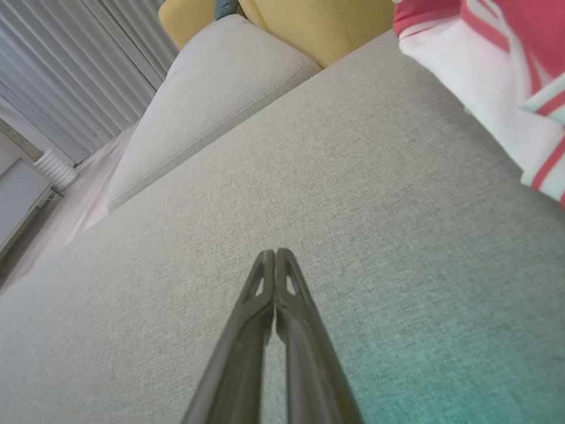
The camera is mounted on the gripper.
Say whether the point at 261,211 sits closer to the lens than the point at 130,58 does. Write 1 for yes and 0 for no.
1
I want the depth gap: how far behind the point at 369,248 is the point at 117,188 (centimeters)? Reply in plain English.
The difference in camera distance, the point at 117,188 minus the point at 369,248, is 47.6 centimetres.
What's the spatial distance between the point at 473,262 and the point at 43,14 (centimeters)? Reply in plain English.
Measured in 3D, the distance from the point at 473,262 to the point at 43,14 is 409.4 centimetres.
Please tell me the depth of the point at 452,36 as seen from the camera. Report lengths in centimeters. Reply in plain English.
The point at 452,36 is at a depth of 15.6 centimetres.
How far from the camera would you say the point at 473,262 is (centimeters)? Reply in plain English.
The z-distance from the camera to the point at 473,262 is 12.0 centimetres.
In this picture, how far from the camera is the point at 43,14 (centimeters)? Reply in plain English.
The point at 43,14 has a depth from the camera of 278.7 centimetres.
